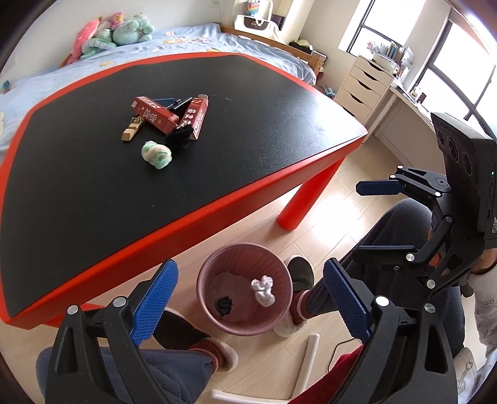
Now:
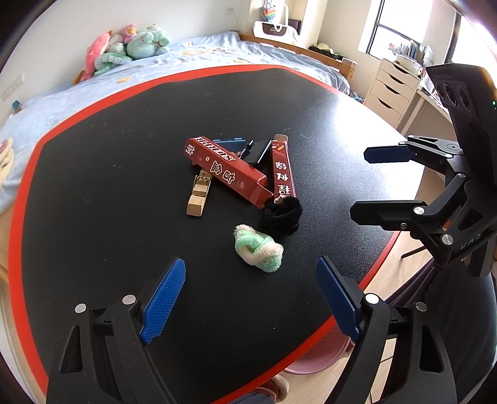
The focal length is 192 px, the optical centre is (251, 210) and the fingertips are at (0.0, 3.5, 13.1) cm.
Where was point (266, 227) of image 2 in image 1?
[166, 142]
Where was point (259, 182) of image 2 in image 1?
[170, 118]
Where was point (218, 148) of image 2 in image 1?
[152, 102]
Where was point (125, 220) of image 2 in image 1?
[82, 148]
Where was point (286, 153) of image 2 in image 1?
[201, 105]
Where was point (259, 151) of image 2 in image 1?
[180, 103]
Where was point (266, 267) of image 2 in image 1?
[156, 163]
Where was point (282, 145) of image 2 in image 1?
[200, 100]
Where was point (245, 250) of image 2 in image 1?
[144, 152]
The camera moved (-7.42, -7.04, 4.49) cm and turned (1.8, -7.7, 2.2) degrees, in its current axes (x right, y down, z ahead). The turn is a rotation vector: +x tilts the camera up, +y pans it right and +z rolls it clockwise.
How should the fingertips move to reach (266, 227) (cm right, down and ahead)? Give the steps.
Match in image 1: (166, 142)
Lens distortion: too large to triangulate
Estimated depth ≈ 13.6 cm
Right of the camera = (x - centre x) * depth / focal length = (266 - 251) * 13.6 / 192 = 1.1 cm
Down from the camera = (y - centre y) * depth / focal length = (227 - 210) * 13.6 / 192 = 1.2 cm
Offset = (right, down, depth) - fingertips = (1.1, 1.2, 13.6) - (0.0, 3.5, 13.1) = (1.1, -2.3, 0.5) cm
Between the fingers? no
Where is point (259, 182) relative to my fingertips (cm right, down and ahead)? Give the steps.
Match in image 1: (170, 118)
Lens distortion: too large to triangulate
Estimated depth ≈ 15.3 cm
Right of the camera = (x - centre x) * depth / focal length = (259 - 251) * 15.3 / 192 = 0.6 cm
Down from the camera = (y - centre y) * depth / focal length = (182 - 210) * 15.3 / 192 = -2.2 cm
Offset = (right, down, depth) - fingertips = (0.6, -2.2, 15.3) - (0.0, 3.5, 13.1) = (0.6, -5.7, 2.2) cm
Between the fingers? no
